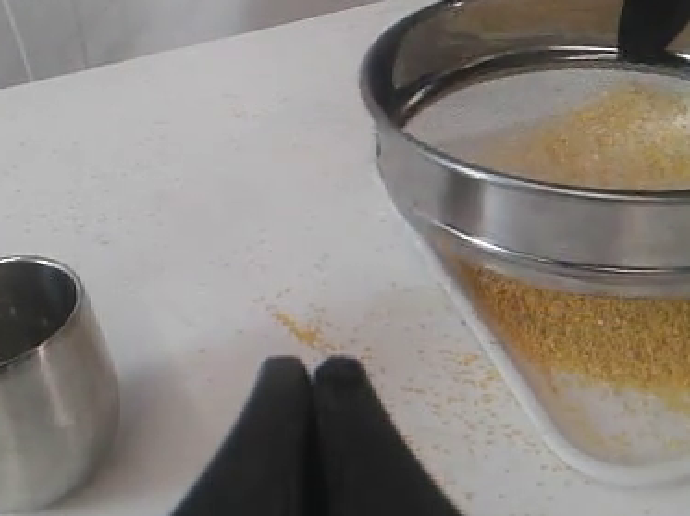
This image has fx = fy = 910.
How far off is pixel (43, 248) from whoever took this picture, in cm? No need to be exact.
About 49cm.
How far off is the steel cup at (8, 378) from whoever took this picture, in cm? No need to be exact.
About 31cm.
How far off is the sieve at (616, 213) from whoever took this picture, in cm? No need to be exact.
About 34cm.
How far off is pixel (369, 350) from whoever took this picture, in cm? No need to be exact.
About 41cm.
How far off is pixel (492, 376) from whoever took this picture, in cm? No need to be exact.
About 39cm.
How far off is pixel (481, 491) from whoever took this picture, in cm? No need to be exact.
About 34cm.
